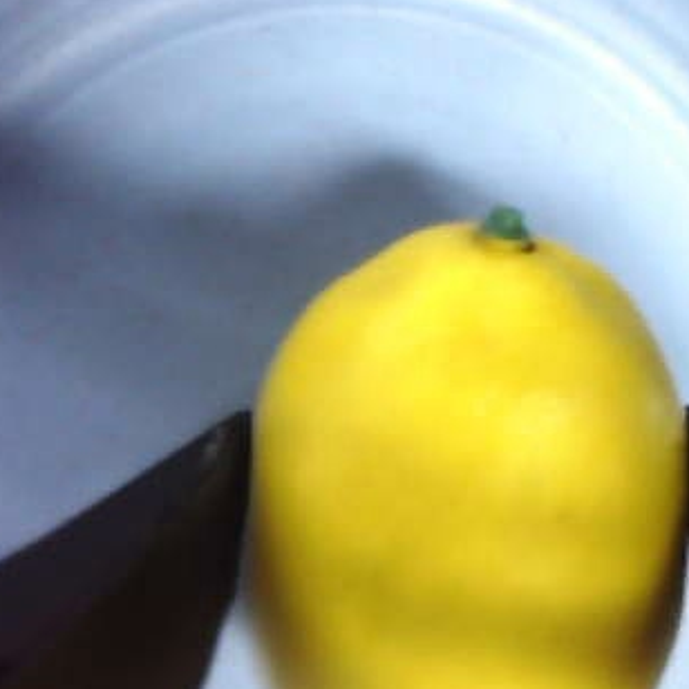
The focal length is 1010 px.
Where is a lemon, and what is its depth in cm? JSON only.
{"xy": [473, 477], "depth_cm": 10.7}
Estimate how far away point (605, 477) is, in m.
0.11
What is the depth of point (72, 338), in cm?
18.8
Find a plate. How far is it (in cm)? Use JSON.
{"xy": [184, 25], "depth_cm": 18.3}
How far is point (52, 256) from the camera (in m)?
0.19
